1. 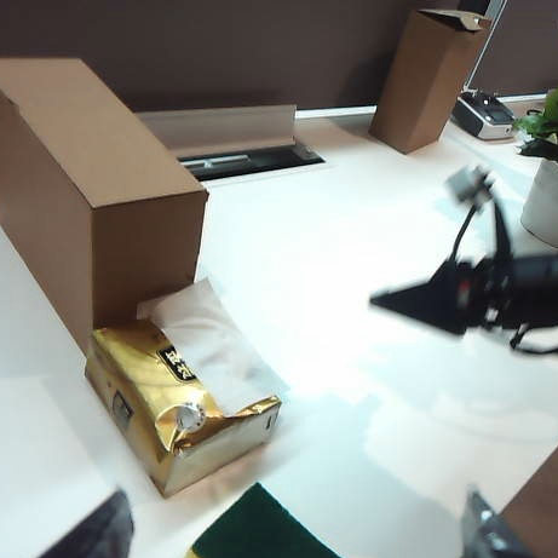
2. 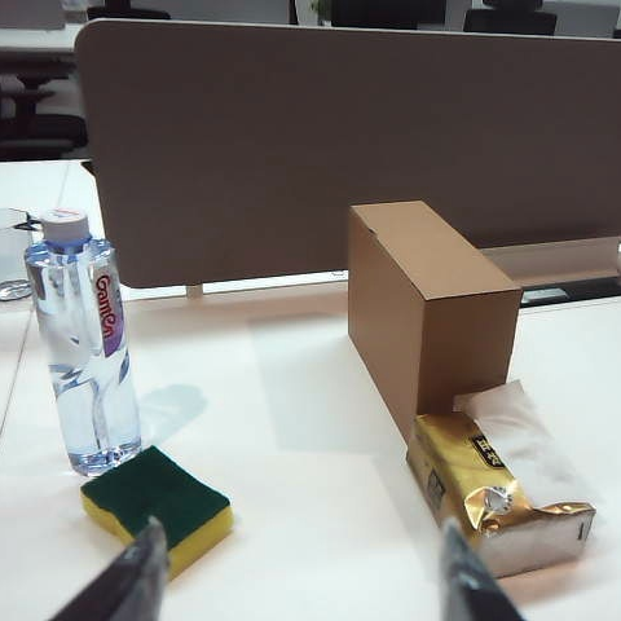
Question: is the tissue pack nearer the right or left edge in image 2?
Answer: right

